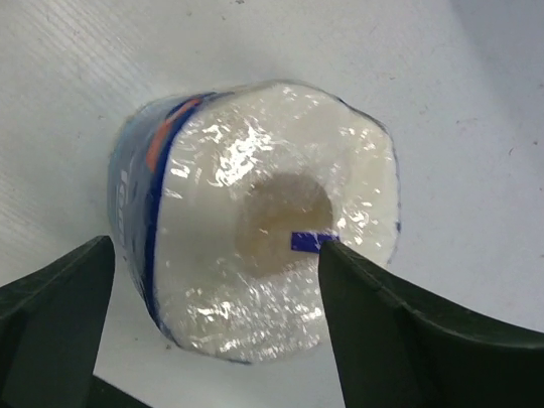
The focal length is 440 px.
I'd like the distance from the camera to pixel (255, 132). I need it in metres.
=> Looking through the camera, pixel (255, 132) is about 0.144 metres away.
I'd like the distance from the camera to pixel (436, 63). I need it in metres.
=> Looking through the camera, pixel (436, 63) is about 0.319 metres away.
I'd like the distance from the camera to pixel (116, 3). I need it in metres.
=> Looking through the camera, pixel (116, 3) is about 0.216 metres away.
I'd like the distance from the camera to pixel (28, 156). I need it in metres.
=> Looking through the camera, pixel (28, 156) is about 0.212 metres away.
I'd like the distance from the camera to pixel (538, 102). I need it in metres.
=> Looking through the camera, pixel (538, 102) is about 0.375 metres away.
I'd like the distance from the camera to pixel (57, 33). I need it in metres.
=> Looking through the camera, pixel (57, 33) is about 0.206 metres away.
